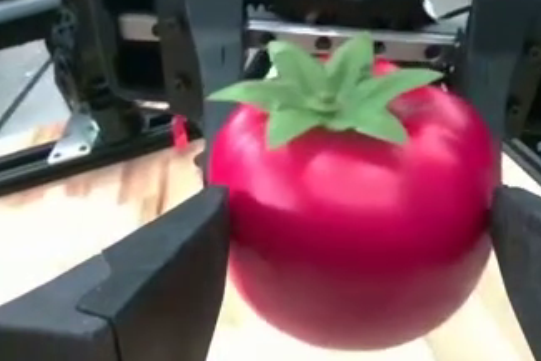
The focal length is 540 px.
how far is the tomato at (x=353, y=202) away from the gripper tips approx. 1.2 cm
